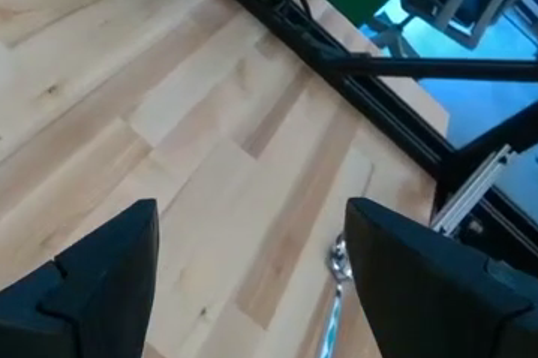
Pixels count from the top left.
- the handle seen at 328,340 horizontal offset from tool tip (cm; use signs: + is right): 9.9
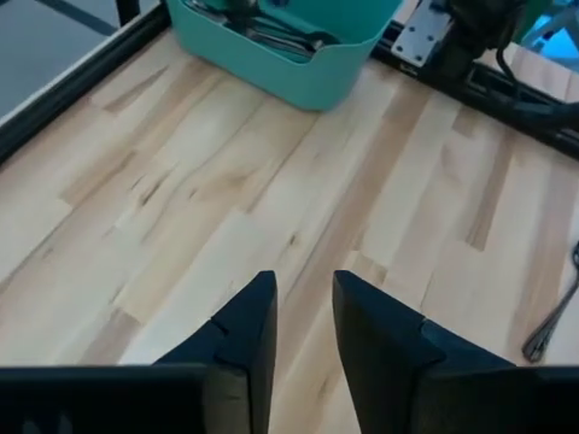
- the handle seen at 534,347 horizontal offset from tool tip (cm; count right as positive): 25.8
